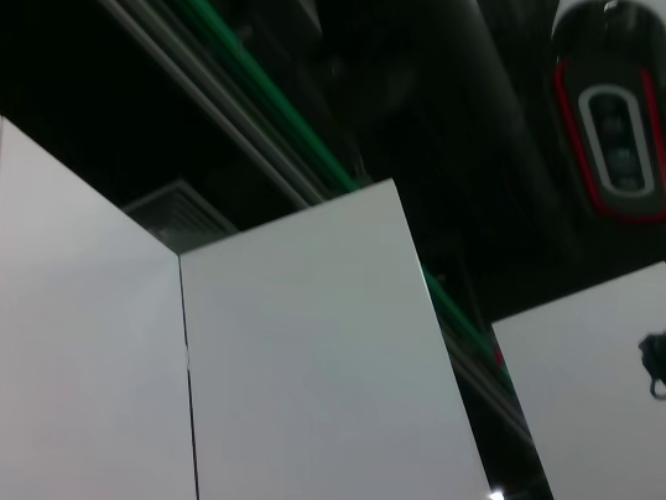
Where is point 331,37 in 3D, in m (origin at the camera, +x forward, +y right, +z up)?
(2.737, -0.007, 0.771)

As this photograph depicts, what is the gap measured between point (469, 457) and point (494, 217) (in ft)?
8.852

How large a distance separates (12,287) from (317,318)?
0.404 metres

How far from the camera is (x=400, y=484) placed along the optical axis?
86.9cm

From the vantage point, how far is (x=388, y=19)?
8.805ft

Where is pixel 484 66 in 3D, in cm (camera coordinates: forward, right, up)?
(280.6, 56.2, 68.3)

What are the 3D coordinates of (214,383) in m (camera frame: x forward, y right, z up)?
(1.020, -0.159, -0.180)

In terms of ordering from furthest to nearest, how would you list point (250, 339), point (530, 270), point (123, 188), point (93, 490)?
point (530, 270), point (123, 188), point (250, 339), point (93, 490)

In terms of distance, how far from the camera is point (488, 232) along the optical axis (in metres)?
3.535

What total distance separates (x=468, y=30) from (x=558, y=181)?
100.2cm

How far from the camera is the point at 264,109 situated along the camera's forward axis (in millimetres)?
2458

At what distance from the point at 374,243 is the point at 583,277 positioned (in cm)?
271.7

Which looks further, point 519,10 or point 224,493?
point 519,10

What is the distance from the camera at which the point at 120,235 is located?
103.5cm

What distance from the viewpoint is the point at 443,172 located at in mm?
3242

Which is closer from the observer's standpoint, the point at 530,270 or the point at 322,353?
the point at 322,353

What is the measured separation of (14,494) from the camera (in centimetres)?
68.2

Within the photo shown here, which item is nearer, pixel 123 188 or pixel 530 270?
pixel 123 188

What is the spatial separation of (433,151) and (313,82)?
0.636 metres

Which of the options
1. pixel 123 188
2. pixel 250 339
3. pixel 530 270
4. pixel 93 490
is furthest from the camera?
pixel 530 270

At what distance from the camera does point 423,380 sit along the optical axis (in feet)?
3.089

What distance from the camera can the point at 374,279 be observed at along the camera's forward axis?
105.9cm

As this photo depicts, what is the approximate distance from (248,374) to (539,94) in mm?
2415
